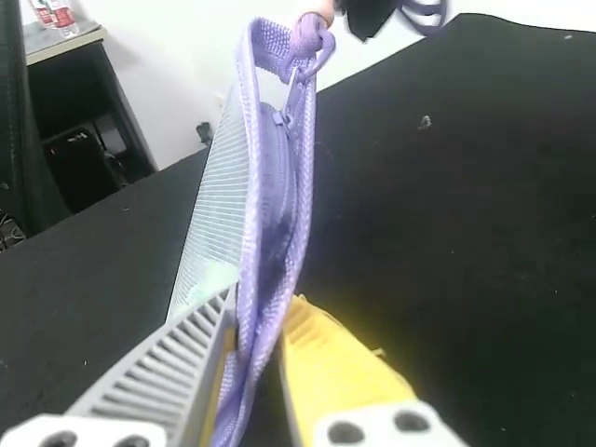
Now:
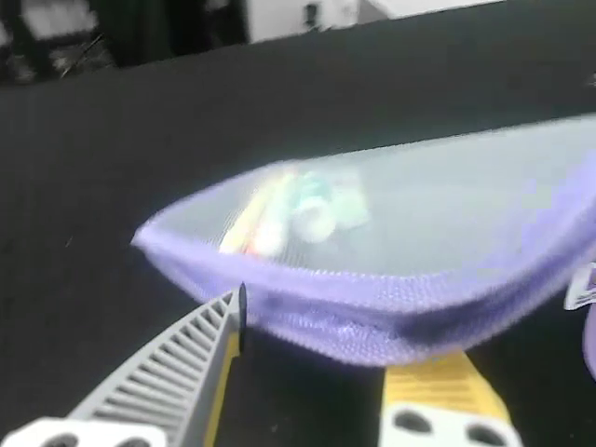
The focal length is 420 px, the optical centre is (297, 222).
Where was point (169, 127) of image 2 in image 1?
[89, 289]
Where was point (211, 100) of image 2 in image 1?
[126, 251]
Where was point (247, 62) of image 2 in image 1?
[154, 208]
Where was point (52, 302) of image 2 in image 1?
out of view
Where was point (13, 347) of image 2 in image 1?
out of view
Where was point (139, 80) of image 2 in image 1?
[54, 254]
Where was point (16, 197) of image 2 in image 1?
out of view
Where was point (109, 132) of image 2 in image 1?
[31, 312]
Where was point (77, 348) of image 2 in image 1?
out of view
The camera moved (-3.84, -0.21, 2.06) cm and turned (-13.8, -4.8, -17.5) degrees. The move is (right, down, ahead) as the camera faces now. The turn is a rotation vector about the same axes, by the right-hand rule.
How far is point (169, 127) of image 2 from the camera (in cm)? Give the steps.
Match in image 1: (89, 289)
Lens distortion: small
With the camera's turn undone = (89, 289) rotated by (13.8, 4.8, 17.5) degrees = (134, 130)
Parallax in x = 134 - 169 = -35 px
Pixels from centre = 134 - 297 = -163 px
Depth = (focal length × move right - pixels from centre × move ahead) / parallax = (420 × (-3.84) - (-163) × 2.06) / (-35) = (-1612.8 - (-335.78)) / (-35) = -1277.02 / (-35) = 36.5 cm
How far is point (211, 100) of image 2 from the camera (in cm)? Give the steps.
Match in image 1: (126, 251)
Lens distortion: small
With the camera's turn undone = (126, 251) rotated by (13.8, 4.8, 17.5) degrees = (176, 103)
Parallax in x = 176 - 211 = -35 px
Pixels from centre = 176 - 297 = -121 px
Depth = (focal length × move right - pixels from centre × move ahead) / parallax = (420 × (-3.84) - (-121) × 2.06) / (-35) = (-1612.8 - (-249.26)) / (-35) = -1363.54 / (-35) = 39.0 cm
